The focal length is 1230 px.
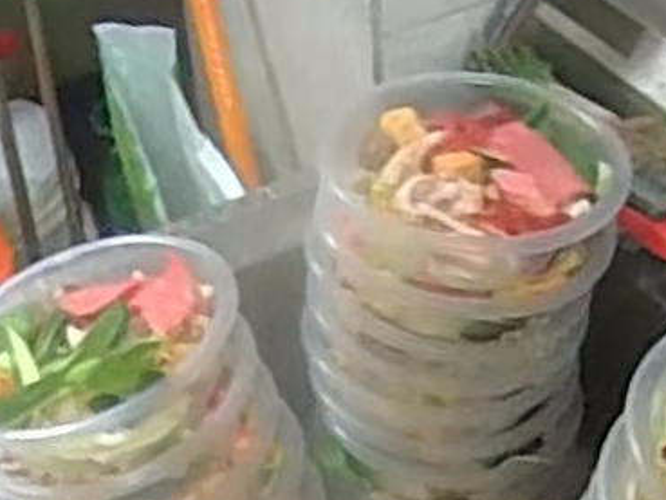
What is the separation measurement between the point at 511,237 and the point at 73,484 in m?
0.359

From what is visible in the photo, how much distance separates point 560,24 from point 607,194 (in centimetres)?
21.2

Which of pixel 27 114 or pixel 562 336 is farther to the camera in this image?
pixel 27 114

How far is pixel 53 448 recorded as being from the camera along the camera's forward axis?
2.788 ft

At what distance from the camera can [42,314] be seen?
0.890m

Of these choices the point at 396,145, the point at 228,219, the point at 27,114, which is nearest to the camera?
the point at 396,145

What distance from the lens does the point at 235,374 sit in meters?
0.894

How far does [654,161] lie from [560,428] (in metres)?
0.243

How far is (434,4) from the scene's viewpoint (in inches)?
43.25

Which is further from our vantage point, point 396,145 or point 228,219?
point 228,219

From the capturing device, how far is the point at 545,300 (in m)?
0.929

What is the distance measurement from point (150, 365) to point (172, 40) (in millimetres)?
735

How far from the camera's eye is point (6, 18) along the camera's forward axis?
1.585 meters

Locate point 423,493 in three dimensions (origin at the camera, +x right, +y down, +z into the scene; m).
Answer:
(0.076, 0.205, 1.030)

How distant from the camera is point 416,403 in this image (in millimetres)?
973

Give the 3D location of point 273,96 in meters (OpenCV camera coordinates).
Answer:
(-0.066, -0.170, 1.372)

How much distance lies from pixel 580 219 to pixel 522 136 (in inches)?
3.47

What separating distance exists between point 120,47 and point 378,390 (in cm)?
67.6

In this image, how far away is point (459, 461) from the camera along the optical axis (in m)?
1.009

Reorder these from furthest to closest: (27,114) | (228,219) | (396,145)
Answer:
(27,114) > (228,219) > (396,145)

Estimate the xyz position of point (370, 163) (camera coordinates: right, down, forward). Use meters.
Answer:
(0.028, -0.065, 0.939)

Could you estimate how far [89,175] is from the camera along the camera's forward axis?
198.0cm

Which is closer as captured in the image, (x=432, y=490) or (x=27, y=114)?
(x=432, y=490)
